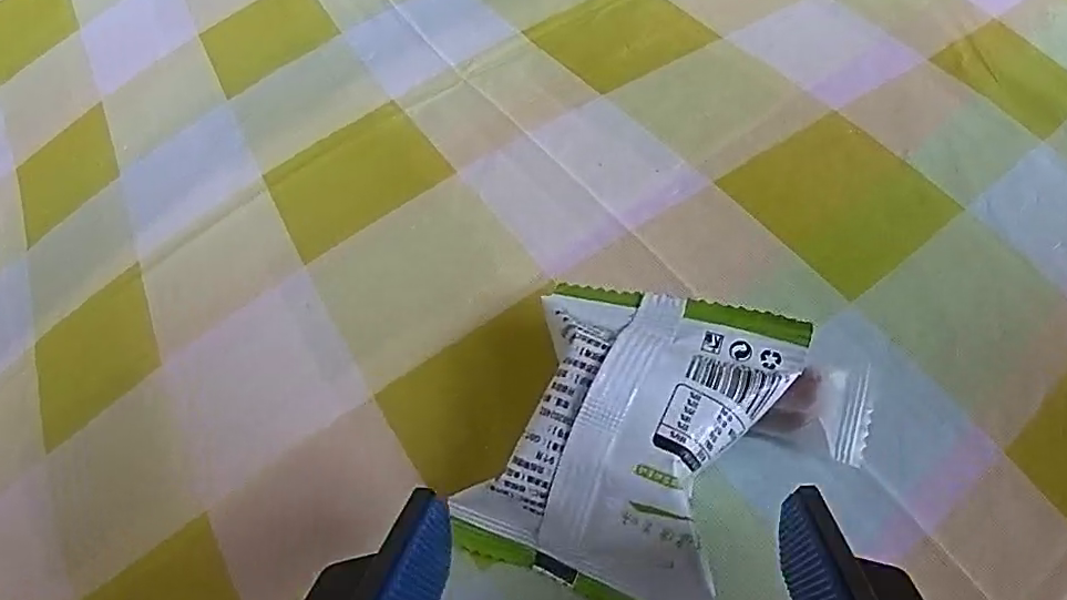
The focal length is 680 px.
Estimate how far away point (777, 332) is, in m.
0.14
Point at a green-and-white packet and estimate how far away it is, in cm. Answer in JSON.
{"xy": [659, 383], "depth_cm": 12.7}
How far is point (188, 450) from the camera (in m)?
0.16
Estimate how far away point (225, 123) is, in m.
0.23
